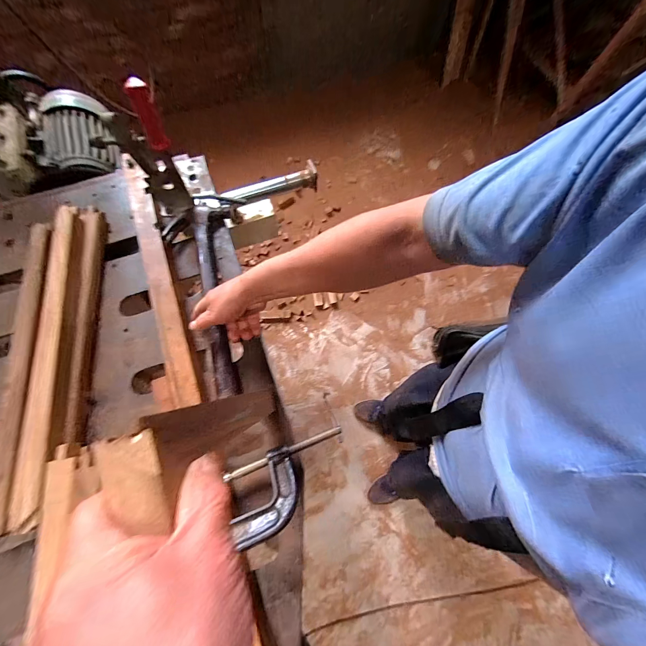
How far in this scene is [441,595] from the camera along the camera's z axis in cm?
106.4

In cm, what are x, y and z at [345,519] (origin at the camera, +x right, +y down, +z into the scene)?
(8.8, 76.4, 112.8)

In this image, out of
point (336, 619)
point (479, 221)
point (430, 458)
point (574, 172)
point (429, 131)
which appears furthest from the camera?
point (429, 131)

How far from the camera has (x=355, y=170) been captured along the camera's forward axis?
172.8cm

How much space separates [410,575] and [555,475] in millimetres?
1205

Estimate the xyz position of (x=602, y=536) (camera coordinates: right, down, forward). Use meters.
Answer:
(0.181, 0.138, 0.188)

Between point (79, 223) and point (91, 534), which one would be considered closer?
point (91, 534)

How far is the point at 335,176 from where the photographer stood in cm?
169.5

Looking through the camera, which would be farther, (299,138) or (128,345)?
(299,138)

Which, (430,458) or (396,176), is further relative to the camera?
(396,176)

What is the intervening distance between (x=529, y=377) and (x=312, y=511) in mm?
1132

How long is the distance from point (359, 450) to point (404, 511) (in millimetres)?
274

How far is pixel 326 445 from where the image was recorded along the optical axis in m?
1.210

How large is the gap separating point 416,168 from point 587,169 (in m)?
1.773

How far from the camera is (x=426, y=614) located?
1044 mm

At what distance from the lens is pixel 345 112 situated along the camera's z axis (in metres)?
1.616

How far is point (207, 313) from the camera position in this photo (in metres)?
0.437

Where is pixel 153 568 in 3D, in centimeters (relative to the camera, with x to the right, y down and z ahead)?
(-6.8, 9.8, 11.6)

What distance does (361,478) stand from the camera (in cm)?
118.6

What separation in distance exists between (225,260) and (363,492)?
3.472ft

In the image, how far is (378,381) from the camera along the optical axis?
1322 mm

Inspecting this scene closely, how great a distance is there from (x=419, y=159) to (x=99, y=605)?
2021 mm

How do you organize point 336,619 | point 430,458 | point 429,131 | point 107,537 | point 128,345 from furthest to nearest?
1. point 429,131
2. point 336,619
3. point 128,345
4. point 430,458
5. point 107,537
